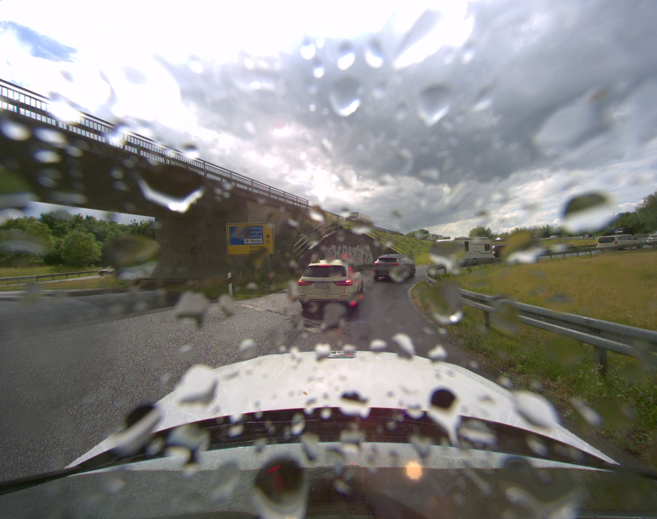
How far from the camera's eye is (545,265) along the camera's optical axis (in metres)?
19.4

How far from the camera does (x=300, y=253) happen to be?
18.7 meters

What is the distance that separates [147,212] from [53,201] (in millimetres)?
4895

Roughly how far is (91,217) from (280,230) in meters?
83.6

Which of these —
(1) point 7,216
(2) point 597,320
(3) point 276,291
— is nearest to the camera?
(2) point 597,320

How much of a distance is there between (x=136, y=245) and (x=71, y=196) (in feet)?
192

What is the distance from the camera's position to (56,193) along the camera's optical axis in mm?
13119

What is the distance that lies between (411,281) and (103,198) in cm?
1828

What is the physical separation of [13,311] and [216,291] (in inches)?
254

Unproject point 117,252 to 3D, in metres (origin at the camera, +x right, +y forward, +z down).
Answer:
(-47.47, 54.19, -1.18)

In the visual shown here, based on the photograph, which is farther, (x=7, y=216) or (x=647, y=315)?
(x=7, y=216)

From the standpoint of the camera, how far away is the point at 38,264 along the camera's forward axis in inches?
1648

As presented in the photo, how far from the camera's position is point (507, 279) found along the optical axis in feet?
41.0

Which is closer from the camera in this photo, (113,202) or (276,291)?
(276,291)

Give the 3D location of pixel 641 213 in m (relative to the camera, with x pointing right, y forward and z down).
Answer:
(77.92, 62.06, -11.10)

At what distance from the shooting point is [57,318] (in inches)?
271

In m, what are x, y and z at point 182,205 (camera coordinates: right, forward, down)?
(-10.17, 16.61, -3.51)

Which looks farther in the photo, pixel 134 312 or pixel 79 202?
pixel 79 202

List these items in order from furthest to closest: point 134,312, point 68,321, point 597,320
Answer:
point 134,312, point 68,321, point 597,320

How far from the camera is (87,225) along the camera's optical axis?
62966 mm

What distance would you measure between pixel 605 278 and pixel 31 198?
32.8 meters

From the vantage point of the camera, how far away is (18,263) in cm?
4063

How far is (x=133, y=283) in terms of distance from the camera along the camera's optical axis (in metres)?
20.7
